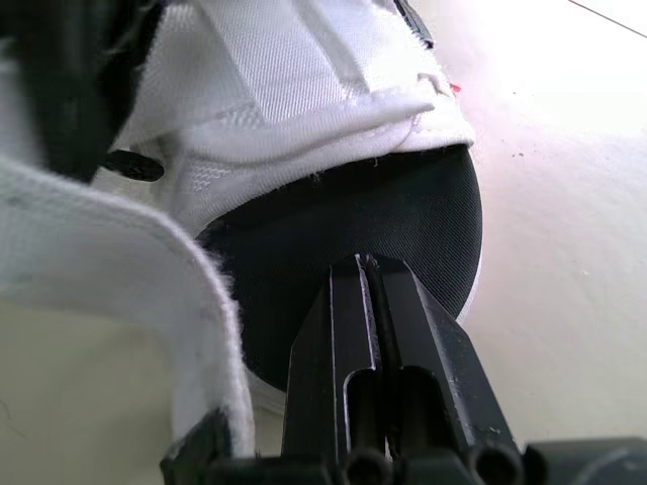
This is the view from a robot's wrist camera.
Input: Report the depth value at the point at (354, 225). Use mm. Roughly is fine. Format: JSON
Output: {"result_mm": 109}
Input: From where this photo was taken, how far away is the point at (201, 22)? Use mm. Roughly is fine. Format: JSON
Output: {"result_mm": 94}
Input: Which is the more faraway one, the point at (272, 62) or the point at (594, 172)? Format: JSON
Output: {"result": "point at (594, 172)"}
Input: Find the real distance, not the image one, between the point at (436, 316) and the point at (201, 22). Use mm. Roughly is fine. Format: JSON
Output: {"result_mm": 86}
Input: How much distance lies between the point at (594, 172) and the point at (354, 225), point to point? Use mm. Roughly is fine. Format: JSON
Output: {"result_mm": 112}
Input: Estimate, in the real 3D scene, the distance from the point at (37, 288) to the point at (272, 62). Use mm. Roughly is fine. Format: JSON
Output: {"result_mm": 67}
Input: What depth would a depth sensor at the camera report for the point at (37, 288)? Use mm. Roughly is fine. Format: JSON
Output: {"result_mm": 65}
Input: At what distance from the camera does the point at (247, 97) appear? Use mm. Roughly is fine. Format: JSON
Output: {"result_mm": 86}
